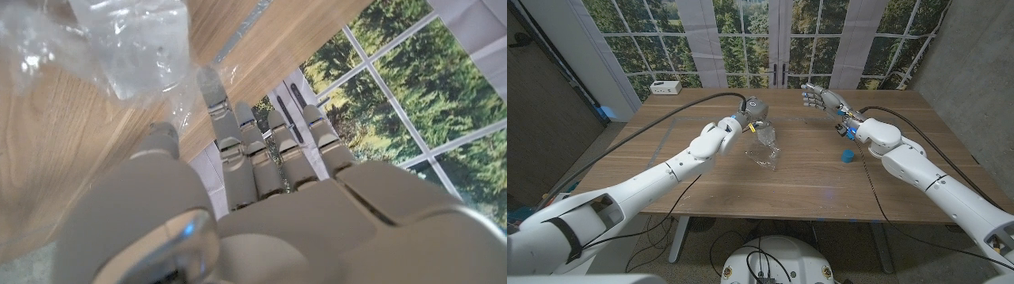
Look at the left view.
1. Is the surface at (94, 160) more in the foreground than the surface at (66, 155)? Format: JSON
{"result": false}
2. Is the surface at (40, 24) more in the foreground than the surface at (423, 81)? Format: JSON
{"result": true}
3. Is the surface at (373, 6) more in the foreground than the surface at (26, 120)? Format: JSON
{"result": false}
